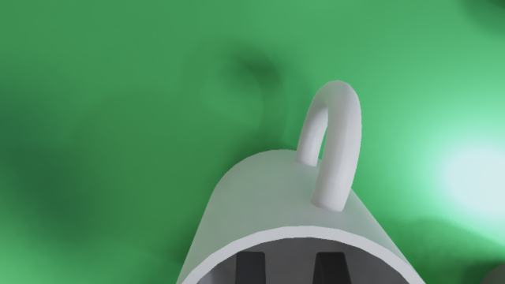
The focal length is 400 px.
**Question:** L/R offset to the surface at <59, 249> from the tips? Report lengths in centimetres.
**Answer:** left by 11.3cm

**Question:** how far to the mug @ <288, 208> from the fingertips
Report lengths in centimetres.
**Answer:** about 3.1cm

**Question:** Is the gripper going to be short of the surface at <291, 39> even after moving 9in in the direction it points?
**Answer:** no

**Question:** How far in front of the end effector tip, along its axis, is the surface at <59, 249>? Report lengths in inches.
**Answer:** about 2.3in

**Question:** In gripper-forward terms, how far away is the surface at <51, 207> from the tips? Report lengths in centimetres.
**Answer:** about 6.7cm

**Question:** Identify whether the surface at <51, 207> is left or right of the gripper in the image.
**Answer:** left

